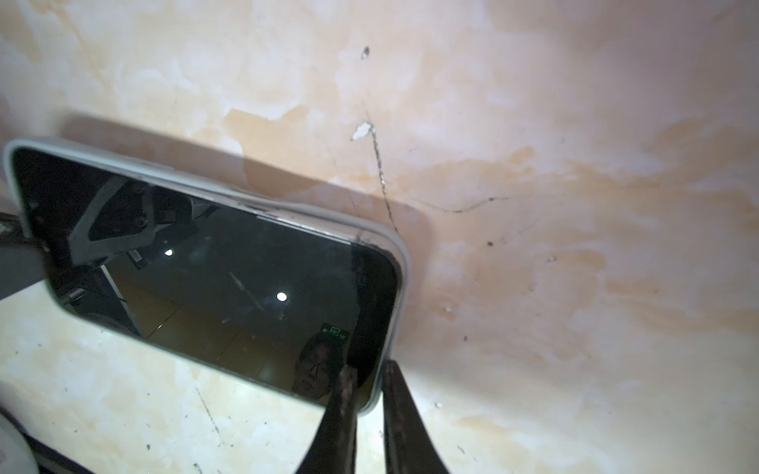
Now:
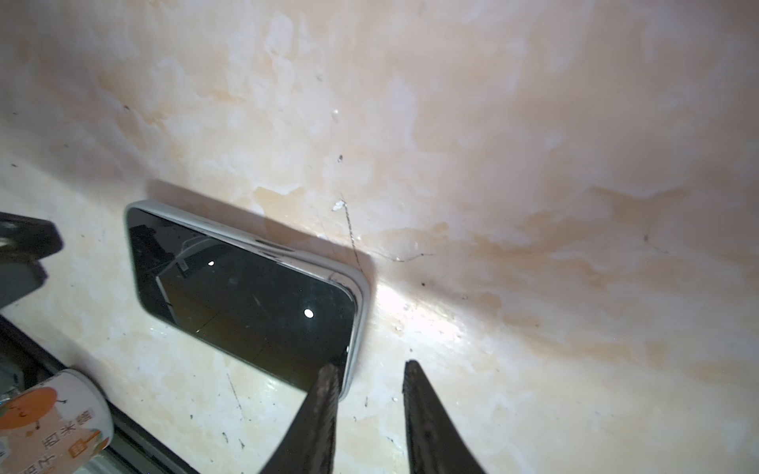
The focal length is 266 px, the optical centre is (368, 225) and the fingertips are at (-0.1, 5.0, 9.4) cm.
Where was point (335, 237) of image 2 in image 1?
[356, 181]
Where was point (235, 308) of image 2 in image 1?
[204, 296]
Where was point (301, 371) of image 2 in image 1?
[306, 376]
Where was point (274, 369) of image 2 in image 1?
[265, 377]
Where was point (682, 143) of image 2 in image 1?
out of view
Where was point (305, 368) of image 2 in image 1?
[313, 372]
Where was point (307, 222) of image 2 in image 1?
[312, 162]
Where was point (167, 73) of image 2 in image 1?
out of view
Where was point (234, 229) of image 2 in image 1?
[195, 176]
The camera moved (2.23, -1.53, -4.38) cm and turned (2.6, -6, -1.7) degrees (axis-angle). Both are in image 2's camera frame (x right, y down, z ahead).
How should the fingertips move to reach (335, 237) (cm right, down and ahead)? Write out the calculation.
In image 1: (356, 181)
Lens distortion: small
Without the rotation = (356, 181) rotated by (-2.6, 6, 1.7) degrees = (385, 193)
Shift in x = 385 − 335 = 50 px
Pixels from centre = 385 − 368 = 17 px
Depth = (focal length × move right − pixels from centre × move ahead) / shift = (266 × 2.23 − 17 × (-4.38)) / 50 = (593.18 − (-74.46)) / 50 = 667.64 / 50 = 13.4 cm
Right of the camera = (x − centre x) × depth / focal length = (335 − 368) × 13.4 / 266 = -1.7 cm
Down from the camera = (y − centre y) × depth / focal length = (237 − 225) × 13.4 / 266 = 0.6 cm
Offset = (right, down, depth) − fingertips = (-1.7, 0.6, 13.4) − (-0.1, 5.0, 9.4) = (-1.6, -4.4, 4.0) cm
Would closing now pinch that exact spot? no
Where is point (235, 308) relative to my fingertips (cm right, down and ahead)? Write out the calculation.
In image 1: (204, 296)
Lens distortion: small
Without the rotation = (204, 296) rotated by (-2.6, 6, 1.7) degrees = (236, 300)
Shift in y = 300 − 308 = -8 px, too small to triangulate
Depth ≈ 14.7 cm
Right of the camera ≈ -7.4 cm
Down from the camera ≈ 4.3 cm
Offset = (right, down, depth) − fingertips = (-7.4, 4.3, 14.7) − (-0.1, 5.0, 9.4) = (-7.3, -0.7, 5.3) cm
Would closing now pinch that exact spot? no
